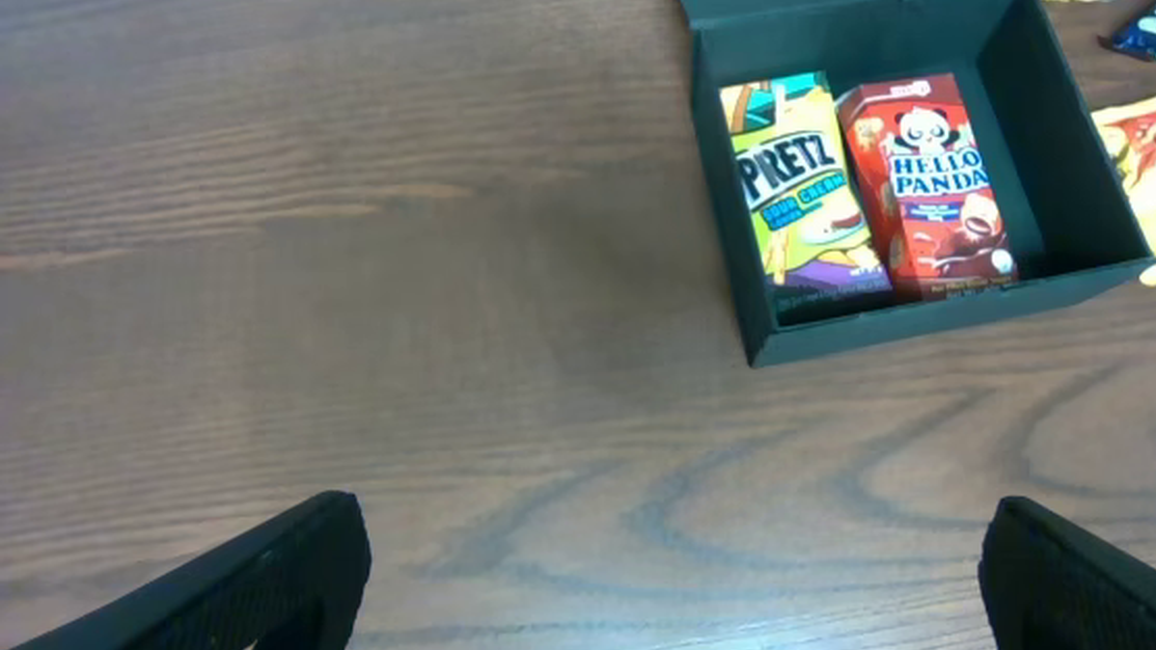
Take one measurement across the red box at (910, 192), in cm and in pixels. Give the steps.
Physical size ≈ 6.7 cm
Endpoints: (866, 206), (983, 170)
Size in pixels = √((983 − 866)² + (206 − 170)²) = 122 px
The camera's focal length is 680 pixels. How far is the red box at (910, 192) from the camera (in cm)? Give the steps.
Distance = focal length × physical size ÷ size in pixels = 680 × 6.7 ÷ 122 = 37.3 cm
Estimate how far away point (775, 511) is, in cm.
37.1
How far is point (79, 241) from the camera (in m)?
0.424
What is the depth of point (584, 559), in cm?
36.5
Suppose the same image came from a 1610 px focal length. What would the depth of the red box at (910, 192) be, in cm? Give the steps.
Distance = focal length × physical size ÷ size in pixels = 1610 × 6.7 ÷ 122 = 88.4 cm
